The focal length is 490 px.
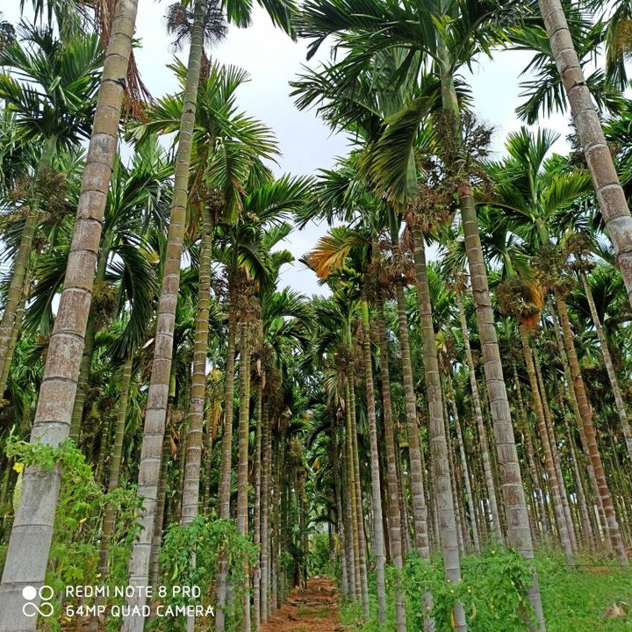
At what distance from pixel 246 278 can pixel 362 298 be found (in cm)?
299

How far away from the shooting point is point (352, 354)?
585 inches

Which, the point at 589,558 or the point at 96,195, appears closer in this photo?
the point at 96,195

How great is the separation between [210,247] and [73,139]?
3.86m

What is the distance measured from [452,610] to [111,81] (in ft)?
22.0

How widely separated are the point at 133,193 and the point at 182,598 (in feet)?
26.3

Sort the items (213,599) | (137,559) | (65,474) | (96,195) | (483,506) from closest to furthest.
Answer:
1. (65,474)
2. (96,195)
3. (137,559)
4. (213,599)
5. (483,506)

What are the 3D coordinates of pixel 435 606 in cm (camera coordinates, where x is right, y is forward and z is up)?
(145, 593, -352)

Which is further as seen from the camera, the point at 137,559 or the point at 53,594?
the point at 137,559

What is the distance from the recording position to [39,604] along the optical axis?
2915mm

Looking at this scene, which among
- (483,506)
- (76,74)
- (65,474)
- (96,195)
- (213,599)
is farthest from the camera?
(483,506)

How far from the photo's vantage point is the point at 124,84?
4447 mm

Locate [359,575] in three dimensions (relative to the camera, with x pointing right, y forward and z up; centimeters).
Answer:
(135, 1525, -805)

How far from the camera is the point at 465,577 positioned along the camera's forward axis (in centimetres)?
582

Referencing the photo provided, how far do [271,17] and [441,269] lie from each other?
9.07 m

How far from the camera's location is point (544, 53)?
842 centimetres

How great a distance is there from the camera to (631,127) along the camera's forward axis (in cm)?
1239

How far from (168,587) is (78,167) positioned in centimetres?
946

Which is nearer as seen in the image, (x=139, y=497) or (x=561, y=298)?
(x=139, y=497)

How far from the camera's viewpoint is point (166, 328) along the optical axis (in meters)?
6.06

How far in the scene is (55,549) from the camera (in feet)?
11.1

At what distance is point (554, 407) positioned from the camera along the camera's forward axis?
26069mm

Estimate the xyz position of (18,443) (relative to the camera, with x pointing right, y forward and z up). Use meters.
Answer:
(-1.84, 3.06, -0.79)
